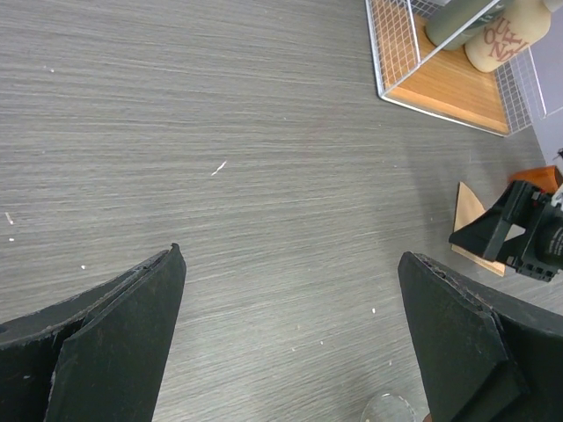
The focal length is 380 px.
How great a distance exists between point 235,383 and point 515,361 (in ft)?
1.063

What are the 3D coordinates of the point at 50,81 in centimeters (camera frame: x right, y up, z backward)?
(-21.3, 12.0, -36.0)

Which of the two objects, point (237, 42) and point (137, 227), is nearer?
point (137, 227)

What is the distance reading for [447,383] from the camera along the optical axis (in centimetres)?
10.1

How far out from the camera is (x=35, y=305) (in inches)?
12.01

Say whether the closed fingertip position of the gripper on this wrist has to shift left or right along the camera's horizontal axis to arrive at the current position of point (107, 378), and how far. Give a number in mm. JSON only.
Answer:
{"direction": "left", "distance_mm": 45}

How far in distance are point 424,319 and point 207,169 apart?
0.319 meters

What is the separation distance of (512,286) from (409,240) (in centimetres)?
21.5

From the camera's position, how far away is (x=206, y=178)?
39.9 cm

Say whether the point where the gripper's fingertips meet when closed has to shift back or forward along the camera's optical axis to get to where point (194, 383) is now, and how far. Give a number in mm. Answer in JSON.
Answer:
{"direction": "forward", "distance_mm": 189}

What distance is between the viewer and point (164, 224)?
366 millimetres

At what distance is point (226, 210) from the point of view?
1.307 ft

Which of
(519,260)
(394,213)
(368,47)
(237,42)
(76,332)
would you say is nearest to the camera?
(76,332)

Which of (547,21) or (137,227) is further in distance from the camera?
(547,21)

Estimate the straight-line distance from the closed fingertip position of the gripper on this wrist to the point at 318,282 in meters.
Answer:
0.281

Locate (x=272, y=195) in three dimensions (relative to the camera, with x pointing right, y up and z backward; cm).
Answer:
(-1.0, 1.7, -42.8)

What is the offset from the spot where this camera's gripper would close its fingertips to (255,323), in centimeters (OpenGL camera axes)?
(-3.0, -9.2, -22.8)

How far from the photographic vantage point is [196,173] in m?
0.396

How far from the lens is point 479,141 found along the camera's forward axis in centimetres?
64.1

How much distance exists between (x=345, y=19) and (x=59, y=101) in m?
0.416

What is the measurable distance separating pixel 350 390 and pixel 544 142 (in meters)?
0.662

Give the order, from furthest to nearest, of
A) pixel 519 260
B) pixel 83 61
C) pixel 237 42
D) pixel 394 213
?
pixel 394 213 → pixel 237 42 → pixel 519 260 → pixel 83 61

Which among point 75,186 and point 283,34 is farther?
point 283,34

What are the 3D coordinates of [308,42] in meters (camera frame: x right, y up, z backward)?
(0.038, 0.233, -0.523)

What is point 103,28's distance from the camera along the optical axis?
39.7cm

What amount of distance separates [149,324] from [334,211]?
14.26 inches

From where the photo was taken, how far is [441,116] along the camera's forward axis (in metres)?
0.608
